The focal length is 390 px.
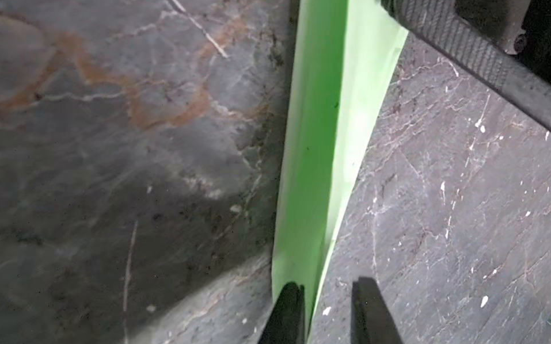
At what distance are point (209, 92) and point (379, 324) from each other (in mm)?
58

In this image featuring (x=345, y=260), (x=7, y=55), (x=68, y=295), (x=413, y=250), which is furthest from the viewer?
(x=413, y=250)

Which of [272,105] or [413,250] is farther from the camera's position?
[413,250]

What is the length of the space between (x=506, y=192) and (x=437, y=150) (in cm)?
8.2

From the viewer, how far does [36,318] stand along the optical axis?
0.088 metres

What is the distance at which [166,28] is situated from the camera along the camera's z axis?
7.7 centimetres

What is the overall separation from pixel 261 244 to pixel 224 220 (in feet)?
0.050

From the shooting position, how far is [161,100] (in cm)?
8.3

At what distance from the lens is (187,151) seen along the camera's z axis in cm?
9.0

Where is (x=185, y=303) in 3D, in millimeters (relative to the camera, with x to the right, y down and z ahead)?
(-21, 29, 107)

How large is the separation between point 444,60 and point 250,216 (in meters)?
0.085

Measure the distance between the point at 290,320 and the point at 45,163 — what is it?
57 millimetres

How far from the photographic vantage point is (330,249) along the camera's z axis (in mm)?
122

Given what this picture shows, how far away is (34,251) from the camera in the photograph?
0.271 feet

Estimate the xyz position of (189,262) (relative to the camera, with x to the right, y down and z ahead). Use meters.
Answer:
(-0.020, 0.019, 0.103)

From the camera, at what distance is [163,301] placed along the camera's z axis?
10.3cm

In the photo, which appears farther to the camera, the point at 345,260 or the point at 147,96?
the point at 345,260

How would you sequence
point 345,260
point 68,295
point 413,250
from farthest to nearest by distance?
1. point 413,250
2. point 345,260
3. point 68,295

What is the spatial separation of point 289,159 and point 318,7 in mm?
39

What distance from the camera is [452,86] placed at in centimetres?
13.7

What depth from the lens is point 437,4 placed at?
0.086 meters

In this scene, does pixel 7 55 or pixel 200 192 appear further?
pixel 200 192

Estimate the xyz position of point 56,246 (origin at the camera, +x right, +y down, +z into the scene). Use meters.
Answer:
(-0.041, 0.012, 0.084)
